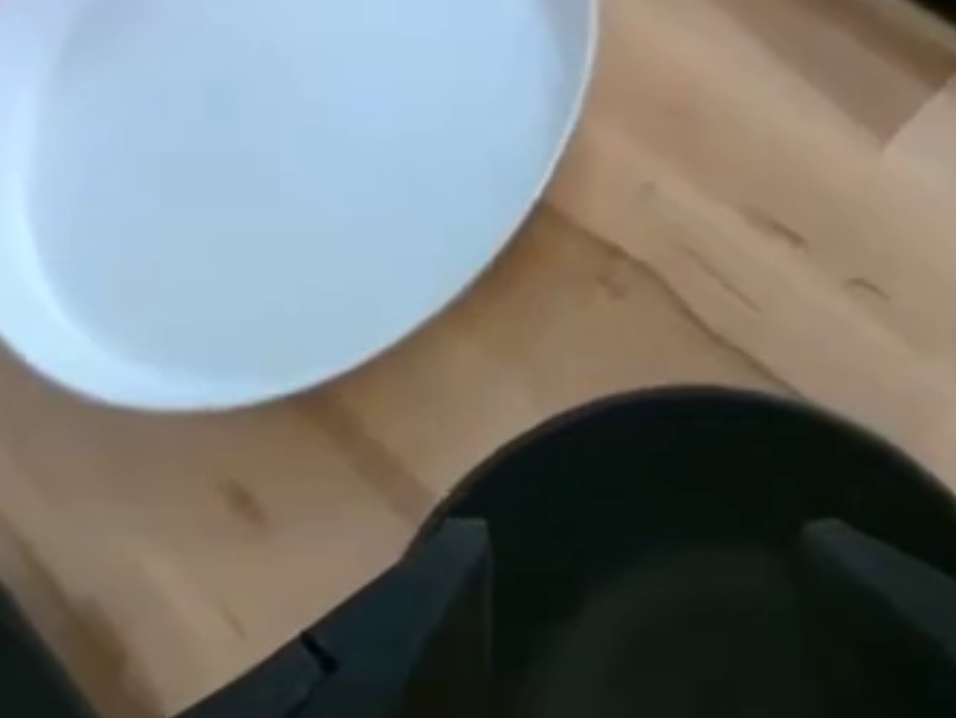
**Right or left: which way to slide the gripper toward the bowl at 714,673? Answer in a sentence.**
To bring the tool in line with the bowl at 714,673, nudge it right.

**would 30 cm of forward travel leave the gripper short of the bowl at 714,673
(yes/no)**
no

